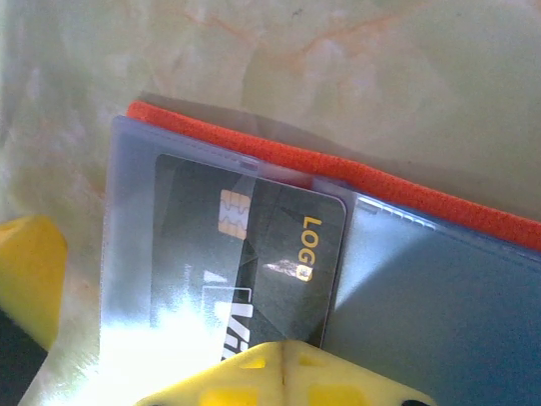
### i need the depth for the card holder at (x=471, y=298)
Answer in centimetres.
7.2

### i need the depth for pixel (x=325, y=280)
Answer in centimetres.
8.8

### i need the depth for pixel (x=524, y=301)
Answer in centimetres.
6.7

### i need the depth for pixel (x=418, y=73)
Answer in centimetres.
7.6

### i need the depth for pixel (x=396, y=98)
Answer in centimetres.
8.0

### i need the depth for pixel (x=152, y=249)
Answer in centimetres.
11.8

